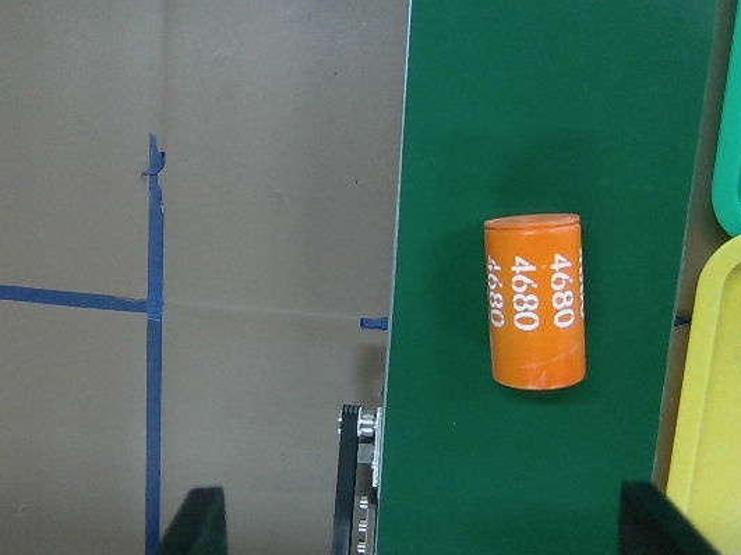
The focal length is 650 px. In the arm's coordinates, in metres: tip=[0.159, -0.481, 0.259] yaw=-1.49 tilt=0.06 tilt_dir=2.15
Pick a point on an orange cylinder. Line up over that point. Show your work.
Orange cylinder: pixel (533, 251)
Going straight down, the gripper lands at: (414, 331)
Offset right in the image ≈ 0.057 m
Offset up in the image ≈ 0.046 m
Image right, in the arm's axes = (cos(yaw), sin(yaw)) = (cos(-1.49), sin(-1.49)) = (0.081, -0.997)
Image up, in the arm's axes = (-sin(yaw), cos(yaw)) = (0.997, 0.081)
Move = offset right × image right + offset up × image up = 0.057 × (0.081, -0.997) + 0.046 × (0.997, 0.081) = (0.050, -0.053) m
Goal = tip + move = (0.159, -0.481) + (0.050, -0.053) = (0.209, -0.534) m
Length of the move = √(0.050² + (-0.053)²) = 0.073 m
Already lined up (within 0.02 m)? 0.073 ≥ 0.02, so no
